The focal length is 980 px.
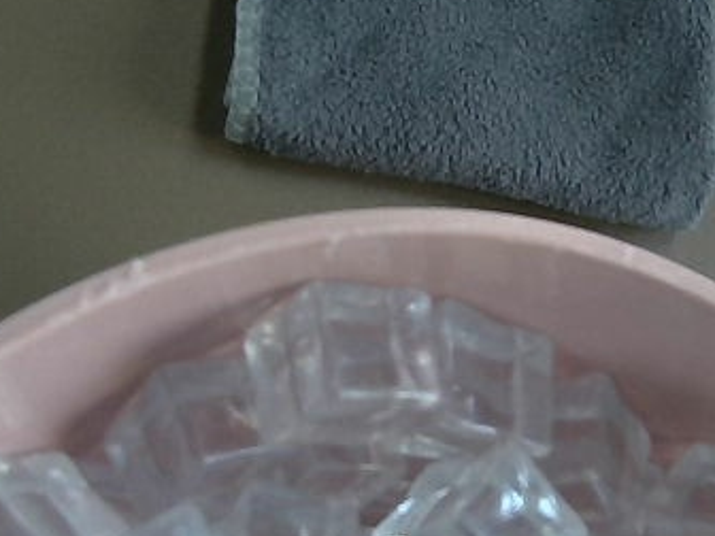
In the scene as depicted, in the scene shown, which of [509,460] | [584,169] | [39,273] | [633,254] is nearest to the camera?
[633,254]

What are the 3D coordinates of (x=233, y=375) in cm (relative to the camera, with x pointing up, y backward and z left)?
(-1.7, -15.5, 1.9)

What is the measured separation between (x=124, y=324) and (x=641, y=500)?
0.095 metres

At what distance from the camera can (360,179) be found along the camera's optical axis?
23.7 cm

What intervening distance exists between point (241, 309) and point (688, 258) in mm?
152

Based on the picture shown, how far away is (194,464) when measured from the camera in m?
0.156

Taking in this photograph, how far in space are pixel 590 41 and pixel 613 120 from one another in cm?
2.2

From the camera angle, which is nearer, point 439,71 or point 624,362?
point 624,362

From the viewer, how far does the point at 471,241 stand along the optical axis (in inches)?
5.40

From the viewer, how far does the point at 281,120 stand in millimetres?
222

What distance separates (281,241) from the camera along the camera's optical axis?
0.419 ft

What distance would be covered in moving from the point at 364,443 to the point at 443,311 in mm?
25

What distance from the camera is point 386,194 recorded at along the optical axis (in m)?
0.237

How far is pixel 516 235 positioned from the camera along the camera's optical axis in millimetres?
136

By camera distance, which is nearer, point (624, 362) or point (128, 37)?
point (624, 362)

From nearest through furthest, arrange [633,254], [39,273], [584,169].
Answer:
[633,254]
[39,273]
[584,169]

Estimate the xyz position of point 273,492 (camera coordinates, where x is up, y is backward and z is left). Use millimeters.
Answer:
(-36, -156, 13)

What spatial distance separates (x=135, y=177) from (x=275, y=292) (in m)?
0.091

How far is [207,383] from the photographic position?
15.6 cm

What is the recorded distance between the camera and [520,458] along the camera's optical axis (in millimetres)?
162

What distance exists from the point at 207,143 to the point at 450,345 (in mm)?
96

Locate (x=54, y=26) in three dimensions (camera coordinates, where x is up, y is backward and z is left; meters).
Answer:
(0.053, -0.227, 0.067)

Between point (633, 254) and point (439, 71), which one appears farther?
point (439, 71)
